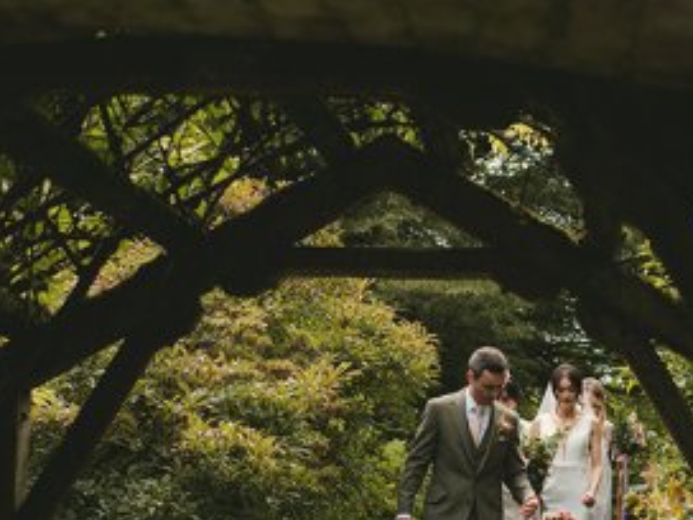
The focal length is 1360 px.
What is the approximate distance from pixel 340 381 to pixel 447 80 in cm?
608

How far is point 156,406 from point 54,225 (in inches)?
110

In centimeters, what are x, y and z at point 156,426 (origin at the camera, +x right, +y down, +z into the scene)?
(-94, 83, 692)

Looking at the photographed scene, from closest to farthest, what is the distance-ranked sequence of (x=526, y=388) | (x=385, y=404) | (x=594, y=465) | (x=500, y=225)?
(x=500, y=225)
(x=594, y=465)
(x=385, y=404)
(x=526, y=388)

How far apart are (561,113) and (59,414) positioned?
13.9ft

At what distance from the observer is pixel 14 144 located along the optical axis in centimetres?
324

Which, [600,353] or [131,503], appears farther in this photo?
[600,353]

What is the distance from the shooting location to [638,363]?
3662mm

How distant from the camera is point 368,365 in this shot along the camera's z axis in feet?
33.4

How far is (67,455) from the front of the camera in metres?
4.30

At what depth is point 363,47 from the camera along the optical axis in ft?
9.14

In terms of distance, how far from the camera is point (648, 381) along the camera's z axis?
372 cm

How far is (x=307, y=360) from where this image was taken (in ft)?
29.1

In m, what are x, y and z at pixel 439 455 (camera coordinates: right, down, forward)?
(0.47, 0.99, 6.85)

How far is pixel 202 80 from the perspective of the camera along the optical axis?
278cm

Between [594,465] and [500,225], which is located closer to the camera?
[500,225]

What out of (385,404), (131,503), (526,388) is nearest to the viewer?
(131,503)

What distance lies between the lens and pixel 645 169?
2.59m

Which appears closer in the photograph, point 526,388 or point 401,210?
point 401,210

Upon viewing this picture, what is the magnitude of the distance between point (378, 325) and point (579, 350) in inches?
250

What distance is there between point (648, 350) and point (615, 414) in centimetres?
934

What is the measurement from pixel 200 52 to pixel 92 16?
541 millimetres

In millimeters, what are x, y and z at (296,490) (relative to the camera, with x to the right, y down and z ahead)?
(-286, 1340, 7943)
